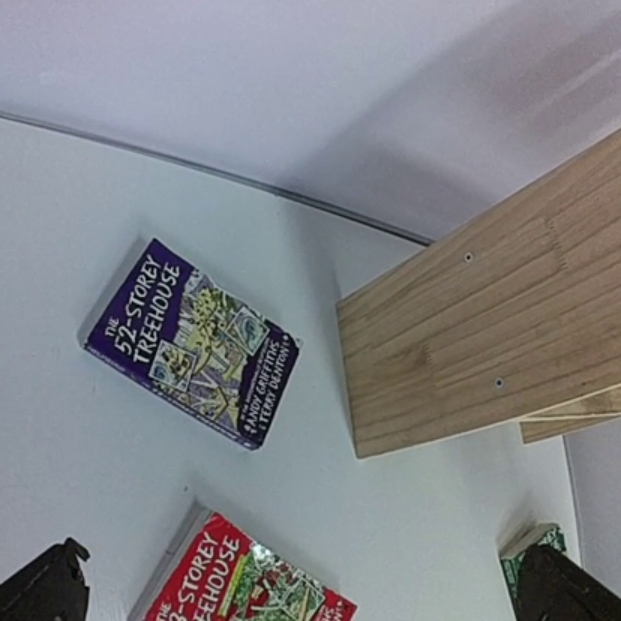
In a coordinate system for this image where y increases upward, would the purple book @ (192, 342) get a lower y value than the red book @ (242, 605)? No.
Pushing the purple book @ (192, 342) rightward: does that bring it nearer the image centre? Yes.
